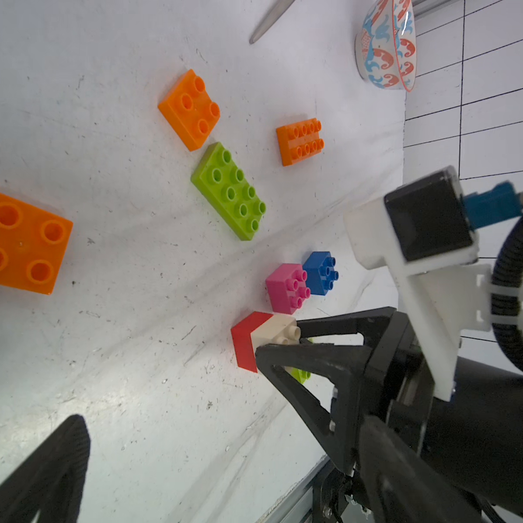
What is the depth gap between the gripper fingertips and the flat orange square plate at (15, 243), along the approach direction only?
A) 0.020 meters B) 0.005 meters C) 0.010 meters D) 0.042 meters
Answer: D
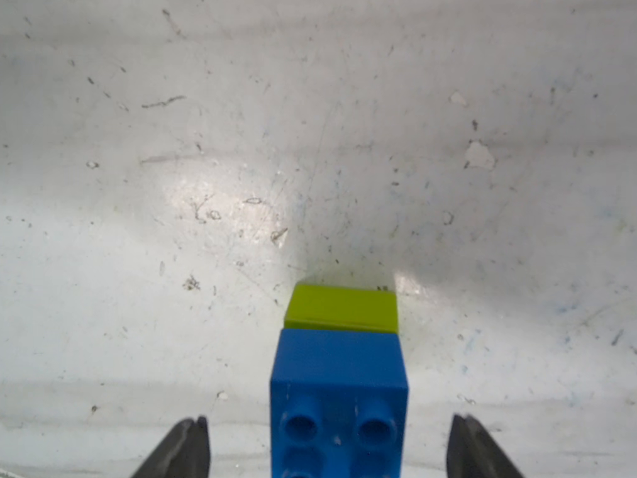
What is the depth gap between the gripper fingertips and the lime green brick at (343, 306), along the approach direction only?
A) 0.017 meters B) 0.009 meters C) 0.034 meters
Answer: C
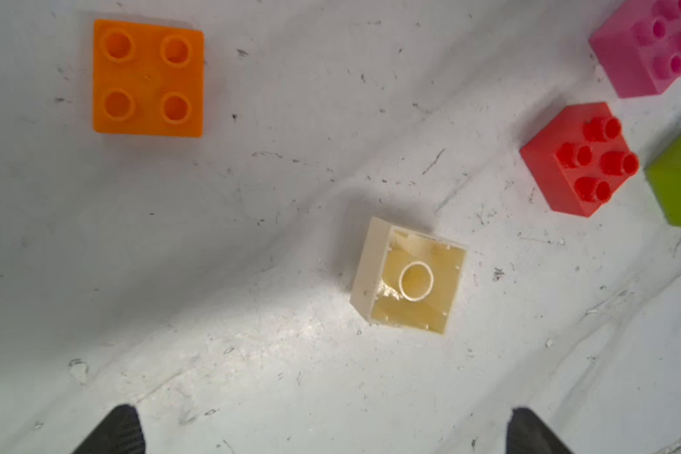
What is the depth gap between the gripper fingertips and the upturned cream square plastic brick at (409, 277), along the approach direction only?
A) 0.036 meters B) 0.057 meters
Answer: B
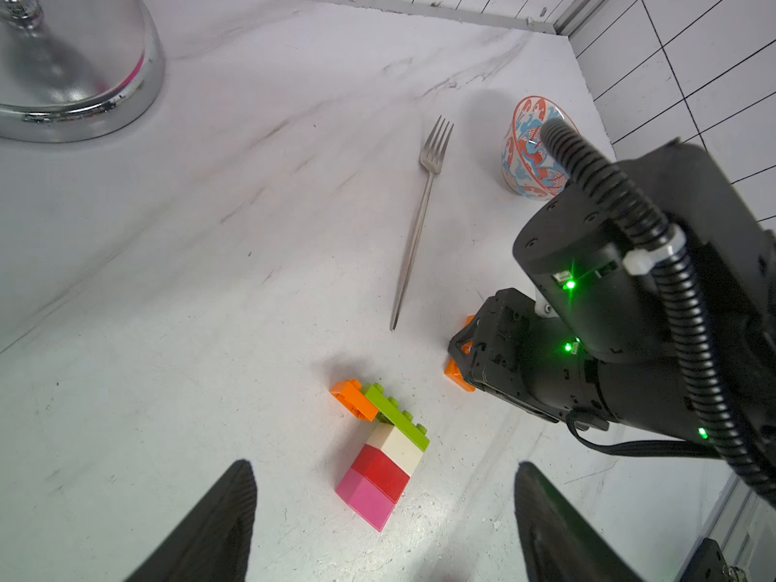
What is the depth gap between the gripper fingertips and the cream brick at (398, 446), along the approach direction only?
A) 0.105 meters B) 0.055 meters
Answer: A
